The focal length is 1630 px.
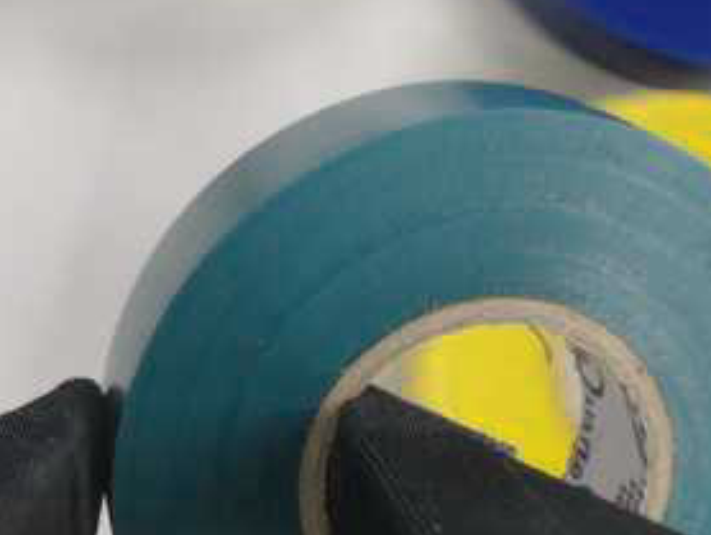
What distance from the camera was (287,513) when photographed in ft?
0.446

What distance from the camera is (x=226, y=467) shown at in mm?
134

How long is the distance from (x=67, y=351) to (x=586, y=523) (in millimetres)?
153

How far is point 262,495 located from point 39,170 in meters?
0.124

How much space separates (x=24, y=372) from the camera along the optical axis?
9.58 inches

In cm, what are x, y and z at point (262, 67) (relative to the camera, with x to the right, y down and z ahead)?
(-1.4, -3.1, 25.2)

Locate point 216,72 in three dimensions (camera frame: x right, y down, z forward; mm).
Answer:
(-21, -30, 252)

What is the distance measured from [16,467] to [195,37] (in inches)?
5.67

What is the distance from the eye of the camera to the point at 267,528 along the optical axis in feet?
0.447

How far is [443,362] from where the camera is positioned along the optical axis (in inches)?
8.80

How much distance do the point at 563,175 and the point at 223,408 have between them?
3.3 centimetres

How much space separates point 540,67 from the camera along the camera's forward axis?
0.257m

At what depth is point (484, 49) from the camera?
25.6 centimetres

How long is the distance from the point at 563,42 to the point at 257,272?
136 millimetres

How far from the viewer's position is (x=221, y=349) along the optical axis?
0.131 metres

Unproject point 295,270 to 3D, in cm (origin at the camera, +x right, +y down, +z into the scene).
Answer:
(-0.5, 0.0, 13.0)

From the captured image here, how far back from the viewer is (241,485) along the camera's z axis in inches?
5.30
